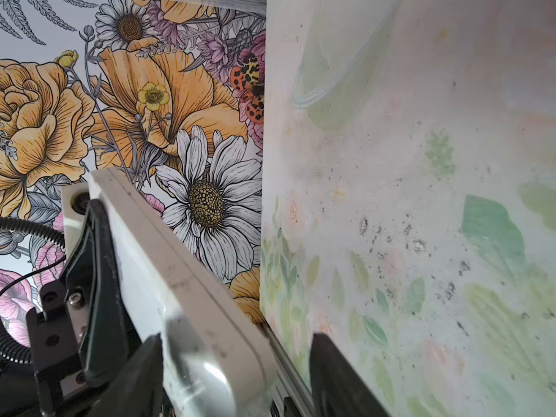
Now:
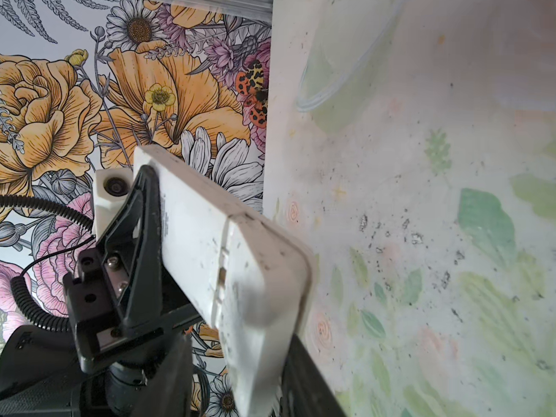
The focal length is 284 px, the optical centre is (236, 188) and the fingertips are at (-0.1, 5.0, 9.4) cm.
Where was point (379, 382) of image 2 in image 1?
[383, 391]
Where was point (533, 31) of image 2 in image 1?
[543, 27]
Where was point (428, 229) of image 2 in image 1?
[431, 236]
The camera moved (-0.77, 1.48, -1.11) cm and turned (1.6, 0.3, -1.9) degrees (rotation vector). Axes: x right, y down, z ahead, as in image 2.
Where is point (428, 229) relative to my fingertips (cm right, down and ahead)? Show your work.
In image 1: (431, 236)
Lens distortion: small
Without the rotation = (431, 236) rotated by (-1.6, -0.3, 1.9) degrees = (428, 250)
Parallax in y = 250 - 229 = 21 px
Pixels from centre = 250 - 188 = 62 px
Depth = (focal length · move down - pixels from centre · move ahead) / parallax = (284 · 1.48 - 62 · (-1.11)) / 21 = (420.32 - (-68.82)) / 21 = 489.14 / 21 = 23.3 cm
Right of the camera ≈ 15.8 cm
Down from the camera ≈ 3.1 cm
Offset = (right, down, depth) - fingertips = (15.8, 3.1, 23.3) - (-0.1, 5.0, 9.4) = (15.9, -1.9, 13.9) cm
Between the fingers? no
